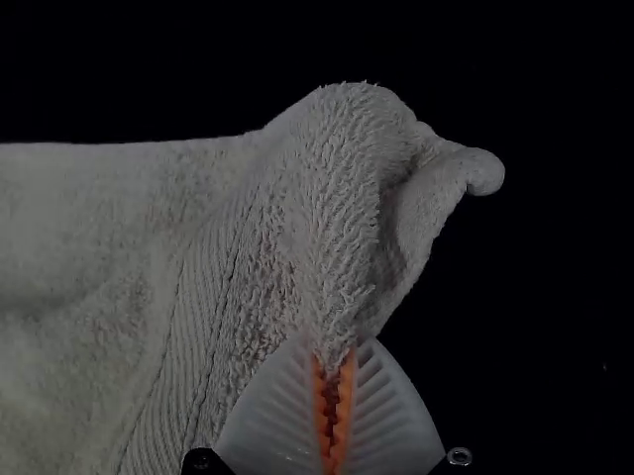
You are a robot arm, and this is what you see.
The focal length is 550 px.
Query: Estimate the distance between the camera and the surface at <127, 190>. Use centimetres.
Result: From the lens, the surface at <127, 190> is about 15.6 cm away.
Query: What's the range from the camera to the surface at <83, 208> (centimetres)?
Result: The surface at <83, 208> appears at a camera distance of 15.8 cm.
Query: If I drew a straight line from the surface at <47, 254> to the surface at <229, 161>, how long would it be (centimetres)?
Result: The 3D distance between the surface at <47, 254> and the surface at <229, 161> comes to 6.9 cm.
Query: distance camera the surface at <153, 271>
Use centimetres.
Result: The depth at the surface at <153, 271> is 14.9 cm.
